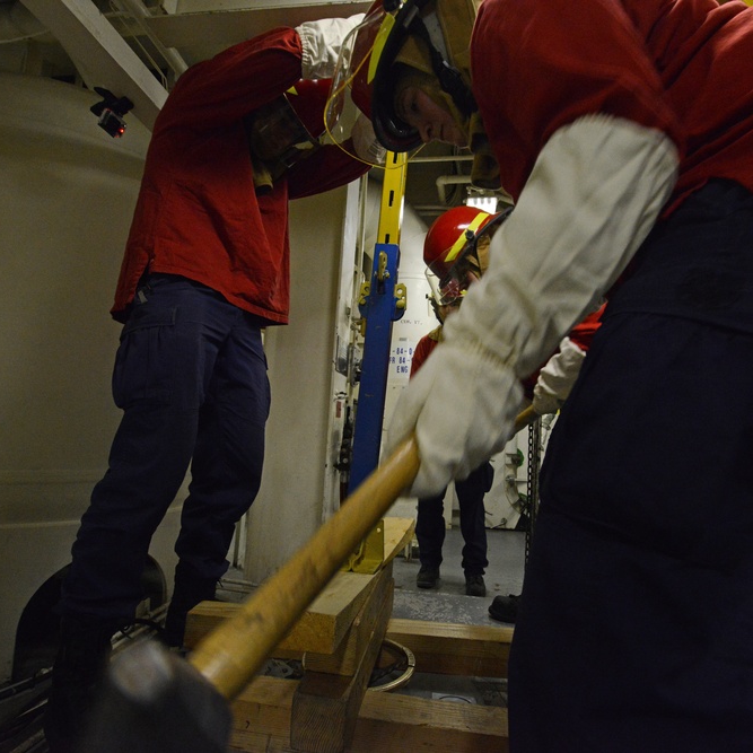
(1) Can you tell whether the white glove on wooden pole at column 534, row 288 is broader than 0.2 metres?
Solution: No
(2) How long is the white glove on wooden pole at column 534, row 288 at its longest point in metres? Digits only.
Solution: 0.52
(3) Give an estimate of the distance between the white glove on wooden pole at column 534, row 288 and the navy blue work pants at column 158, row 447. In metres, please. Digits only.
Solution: 0.87
